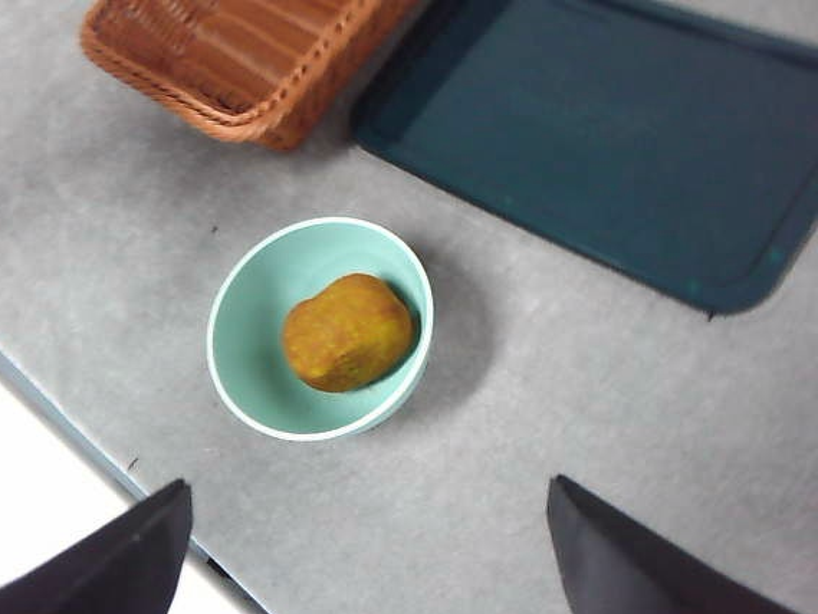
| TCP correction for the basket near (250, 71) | Left 8.4 cm, up 8.5 cm. |
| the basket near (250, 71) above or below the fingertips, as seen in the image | Above. |
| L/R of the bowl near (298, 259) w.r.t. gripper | Left. |
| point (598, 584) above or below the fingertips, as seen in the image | Below. |
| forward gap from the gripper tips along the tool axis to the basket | 39.7 cm. |
